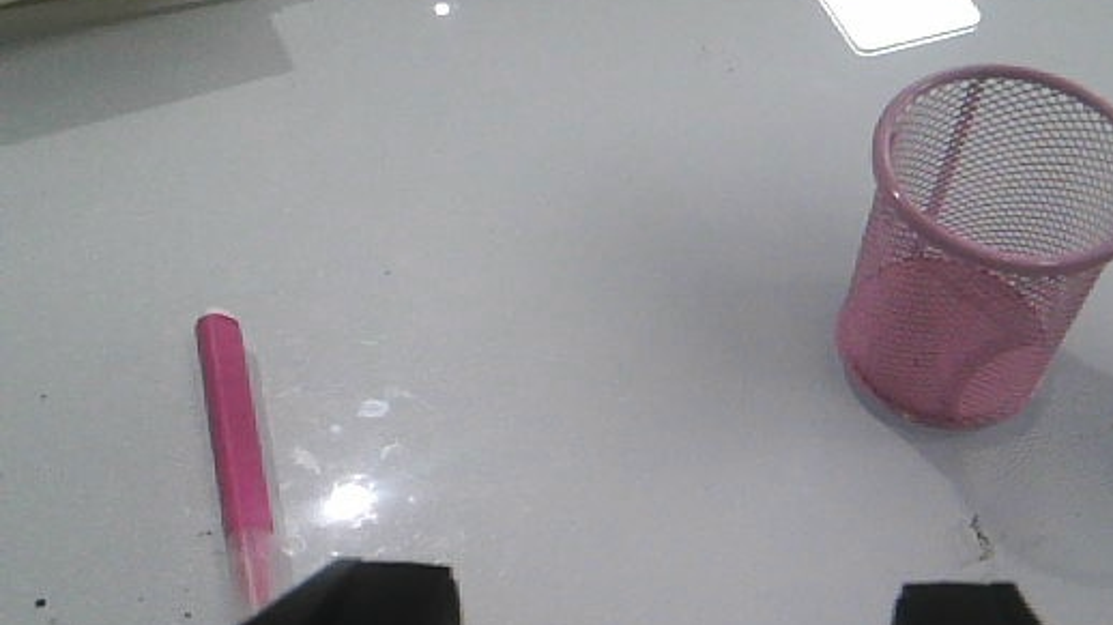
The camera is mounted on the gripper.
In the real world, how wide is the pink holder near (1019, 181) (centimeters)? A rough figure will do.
The real width of the pink holder near (1019, 181) is roughly 8 centimeters.
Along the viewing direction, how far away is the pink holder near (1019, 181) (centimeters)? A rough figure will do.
The camera sees the pink holder near (1019, 181) at a depth of 38 centimeters.
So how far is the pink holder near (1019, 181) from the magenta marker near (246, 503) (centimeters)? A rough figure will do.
Going straight from the pink holder near (1019, 181) to the magenta marker near (246, 503) covers 29 centimeters.
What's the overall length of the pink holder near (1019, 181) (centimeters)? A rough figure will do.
At its longest, the pink holder near (1019, 181) measures roughly 12 centimeters.
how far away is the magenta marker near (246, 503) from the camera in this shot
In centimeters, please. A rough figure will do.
The magenta marker near (246, 503) sits 36 centimeters from the camera.
